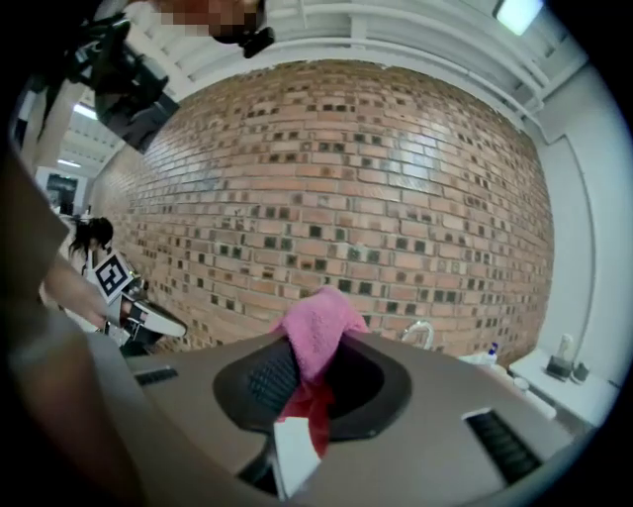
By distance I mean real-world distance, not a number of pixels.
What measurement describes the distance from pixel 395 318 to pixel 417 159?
0.66 m

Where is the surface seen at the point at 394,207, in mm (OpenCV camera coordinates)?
(296, -165, 517)

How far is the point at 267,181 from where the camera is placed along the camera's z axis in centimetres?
57.9

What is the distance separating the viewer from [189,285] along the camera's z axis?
2.078ft

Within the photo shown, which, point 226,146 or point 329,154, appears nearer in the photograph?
point 329,154

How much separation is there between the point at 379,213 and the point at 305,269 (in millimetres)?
350

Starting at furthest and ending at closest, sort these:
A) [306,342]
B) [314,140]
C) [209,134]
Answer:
[209,134], [314,140], [306,342]

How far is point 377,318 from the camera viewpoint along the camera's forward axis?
521mm

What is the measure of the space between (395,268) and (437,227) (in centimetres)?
24.9

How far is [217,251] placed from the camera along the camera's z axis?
1.996 feet

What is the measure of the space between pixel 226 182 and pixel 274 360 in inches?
30.25

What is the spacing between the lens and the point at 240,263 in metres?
0.59

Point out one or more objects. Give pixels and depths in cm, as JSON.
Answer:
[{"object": "faucet", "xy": [427, 326], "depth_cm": 41.5}]

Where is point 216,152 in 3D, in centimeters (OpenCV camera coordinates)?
(-53.0, -51.9, 62.0)

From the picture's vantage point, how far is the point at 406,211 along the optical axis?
511 millimetres

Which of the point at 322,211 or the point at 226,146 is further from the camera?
the point at 226,146

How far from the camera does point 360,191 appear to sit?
53.3 cm

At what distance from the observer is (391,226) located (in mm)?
518
